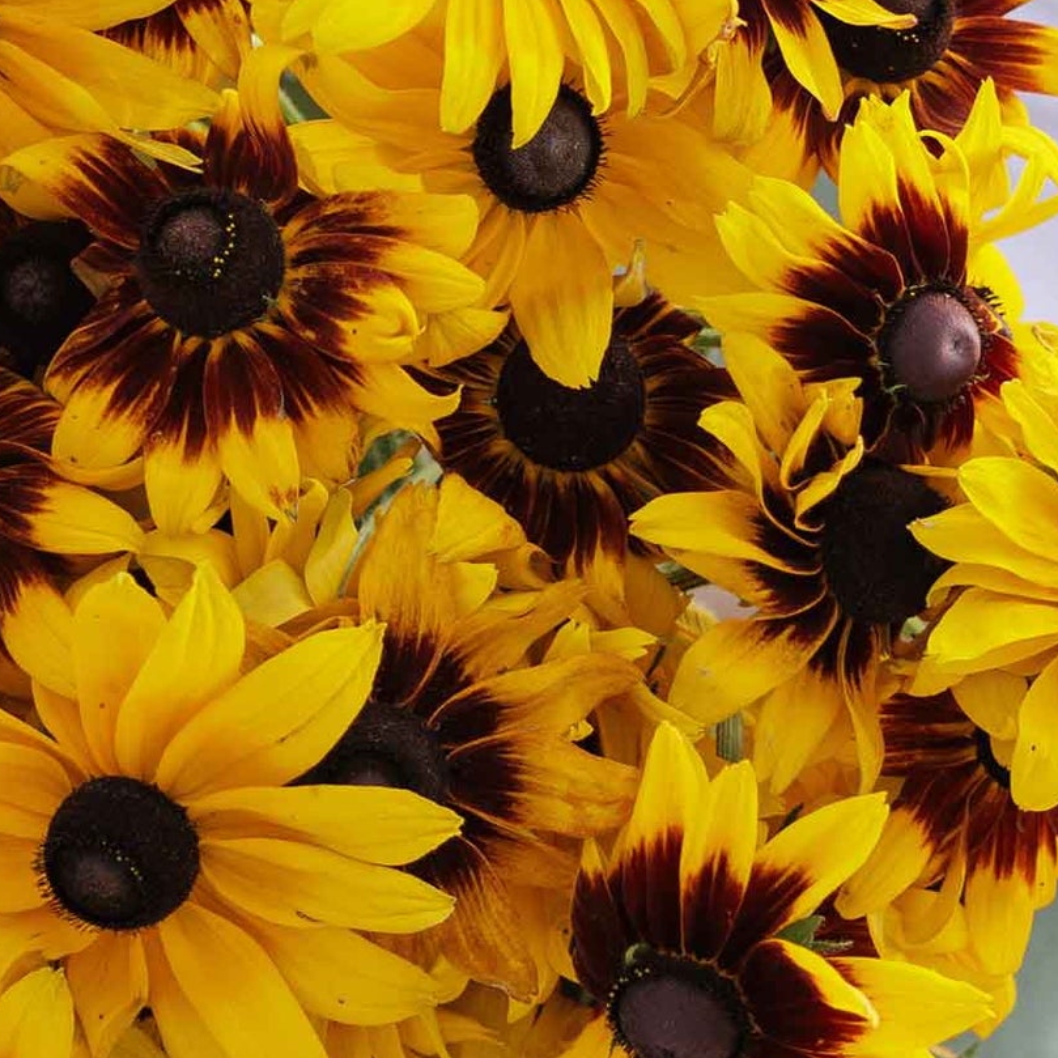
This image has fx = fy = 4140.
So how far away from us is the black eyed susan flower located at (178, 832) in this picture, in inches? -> 24.5
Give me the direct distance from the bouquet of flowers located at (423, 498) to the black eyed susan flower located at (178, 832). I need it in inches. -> 2.6
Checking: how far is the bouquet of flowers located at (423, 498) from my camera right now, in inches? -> 25.5
